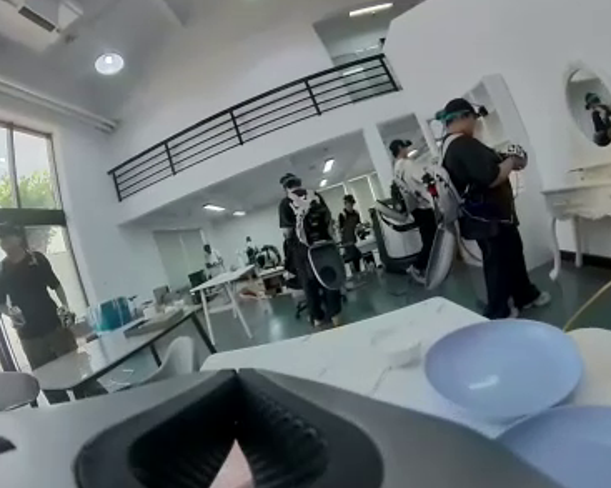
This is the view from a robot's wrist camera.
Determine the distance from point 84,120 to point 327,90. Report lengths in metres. 5.023 m
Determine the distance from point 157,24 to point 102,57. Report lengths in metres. 1.695 m
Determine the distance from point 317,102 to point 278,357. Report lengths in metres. 4.709 m
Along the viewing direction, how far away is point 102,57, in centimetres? 274.6 cm
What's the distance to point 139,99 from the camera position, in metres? 4.326 m
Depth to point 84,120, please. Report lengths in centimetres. 366.9 cm
